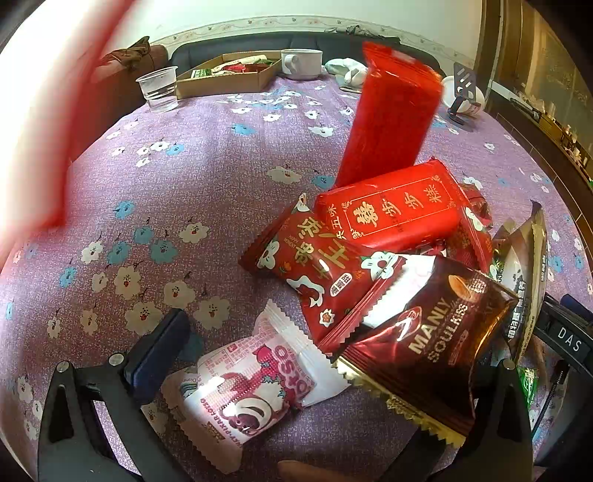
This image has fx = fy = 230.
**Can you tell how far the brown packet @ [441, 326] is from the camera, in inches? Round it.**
Estimated at 2 in.

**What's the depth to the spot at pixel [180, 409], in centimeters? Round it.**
Around 7 cm.

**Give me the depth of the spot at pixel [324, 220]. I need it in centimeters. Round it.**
About 13 cm from the camera.

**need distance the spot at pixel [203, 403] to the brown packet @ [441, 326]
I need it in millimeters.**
It comes to 92 mm.

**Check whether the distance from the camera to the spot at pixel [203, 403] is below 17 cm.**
yes

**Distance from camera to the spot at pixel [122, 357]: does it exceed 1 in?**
yes

